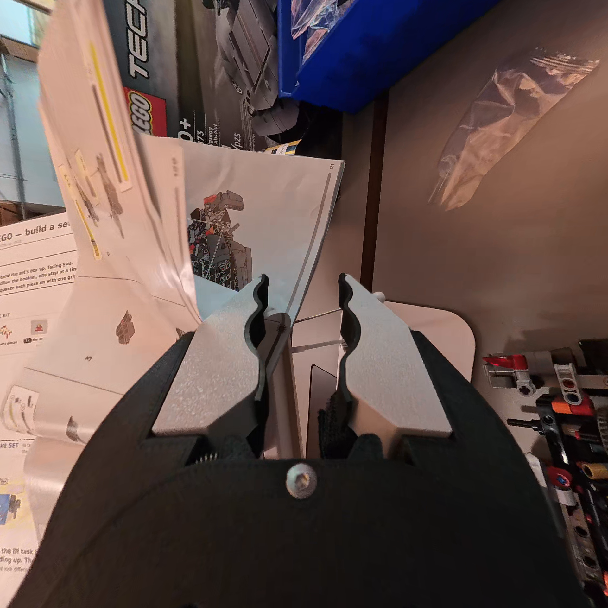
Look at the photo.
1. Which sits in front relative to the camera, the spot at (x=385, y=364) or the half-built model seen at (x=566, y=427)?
The spot at (x=385, y=364)
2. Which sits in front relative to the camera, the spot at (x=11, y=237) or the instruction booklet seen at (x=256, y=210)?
The instruction booklet seen at (x=256, y=210)
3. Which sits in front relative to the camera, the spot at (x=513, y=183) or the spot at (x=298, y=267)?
The spot at (x=298, y=267)
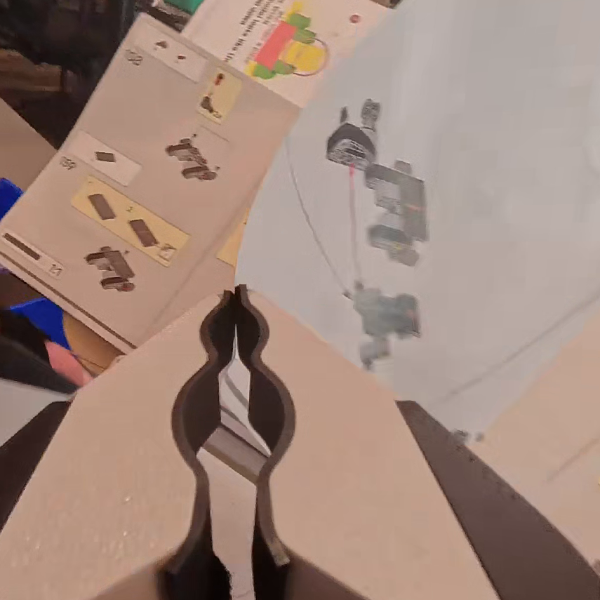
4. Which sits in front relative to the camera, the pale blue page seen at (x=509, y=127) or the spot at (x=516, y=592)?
The spot at (x=516, y=592)
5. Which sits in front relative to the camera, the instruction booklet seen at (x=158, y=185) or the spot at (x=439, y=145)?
The spot at (x=439, y=145)
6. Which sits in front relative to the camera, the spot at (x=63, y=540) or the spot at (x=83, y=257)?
The spot at (x=63, y=540)
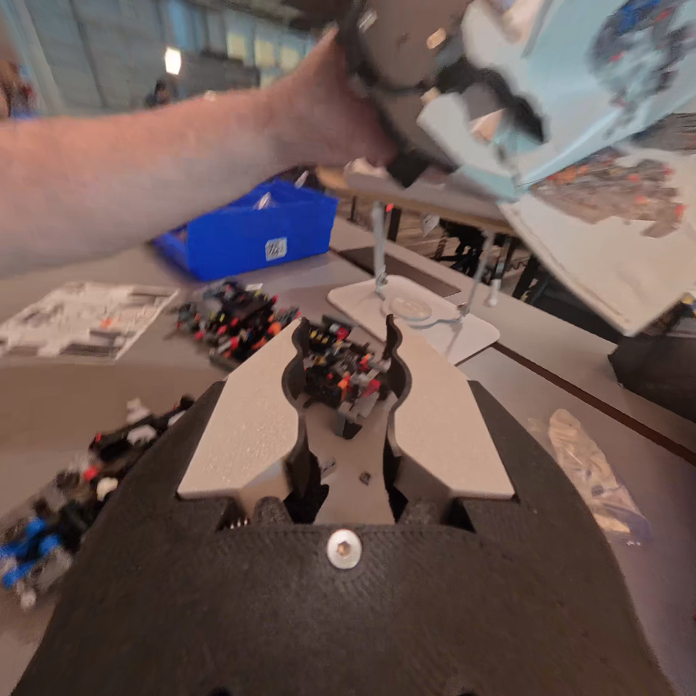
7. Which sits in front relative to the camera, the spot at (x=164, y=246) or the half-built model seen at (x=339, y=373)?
The half-built model seen at (x=339, y=373)
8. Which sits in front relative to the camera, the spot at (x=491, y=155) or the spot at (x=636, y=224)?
The spot at (x=491, y=155)
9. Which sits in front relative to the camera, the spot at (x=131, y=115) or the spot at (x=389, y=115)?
The spot at (x=389, y=115)
